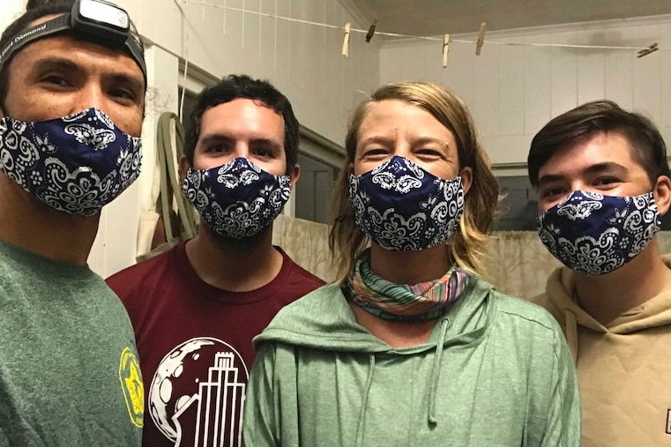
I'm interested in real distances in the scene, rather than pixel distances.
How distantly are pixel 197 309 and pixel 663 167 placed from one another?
1057 mm

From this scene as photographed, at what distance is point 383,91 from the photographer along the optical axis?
1.16 metres

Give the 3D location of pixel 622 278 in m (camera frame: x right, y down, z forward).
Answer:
(0.62, 0.12, 1.29)

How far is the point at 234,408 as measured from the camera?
118 cm

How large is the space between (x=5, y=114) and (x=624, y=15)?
3.03 meters

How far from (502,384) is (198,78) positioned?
4.59 ft

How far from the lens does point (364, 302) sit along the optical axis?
1.07 meters

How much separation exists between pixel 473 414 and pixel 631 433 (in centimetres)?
47

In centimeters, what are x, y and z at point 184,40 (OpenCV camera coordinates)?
(-45, -54, 177)

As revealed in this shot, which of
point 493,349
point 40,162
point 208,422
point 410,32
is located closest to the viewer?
point 40,162

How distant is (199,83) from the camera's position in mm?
1938

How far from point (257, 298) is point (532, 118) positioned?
239 cm

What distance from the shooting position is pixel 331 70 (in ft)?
9.38

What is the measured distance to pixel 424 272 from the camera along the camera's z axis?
108 cm

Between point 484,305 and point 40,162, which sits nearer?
point 40,162

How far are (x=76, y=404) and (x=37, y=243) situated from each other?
24 cm

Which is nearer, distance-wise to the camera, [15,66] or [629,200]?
[15,66]

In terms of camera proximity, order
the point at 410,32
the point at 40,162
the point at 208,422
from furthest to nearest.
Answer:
the point at 410,32
the point at 208,422
the point at 40,162

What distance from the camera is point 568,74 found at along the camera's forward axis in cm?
317

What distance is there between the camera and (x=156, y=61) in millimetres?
1659

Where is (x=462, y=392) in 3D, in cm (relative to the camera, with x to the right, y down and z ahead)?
(20, 27, 95)

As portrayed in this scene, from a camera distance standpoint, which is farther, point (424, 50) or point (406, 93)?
point (424, 50)

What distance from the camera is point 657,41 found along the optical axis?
9.87 ft
